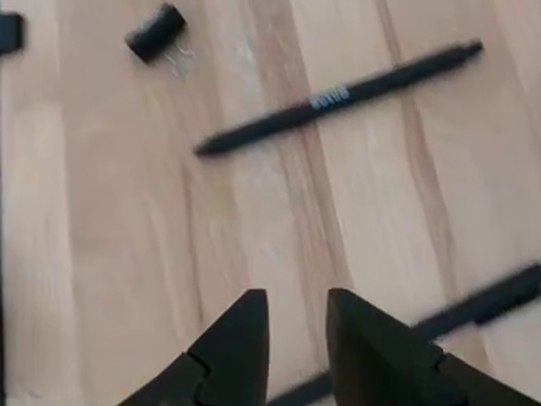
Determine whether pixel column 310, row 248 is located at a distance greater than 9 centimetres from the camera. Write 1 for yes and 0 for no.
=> 1
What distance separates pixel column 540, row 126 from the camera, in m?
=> roughly 0.228 metres
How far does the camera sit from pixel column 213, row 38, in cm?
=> roughly 27.8 centimetres
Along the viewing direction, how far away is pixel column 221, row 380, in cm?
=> roughly 6.4 centimetres
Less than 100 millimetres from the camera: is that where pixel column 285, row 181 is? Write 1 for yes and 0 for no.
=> 0
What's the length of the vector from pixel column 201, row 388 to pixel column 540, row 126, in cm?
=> roughly 21.7 centimetres
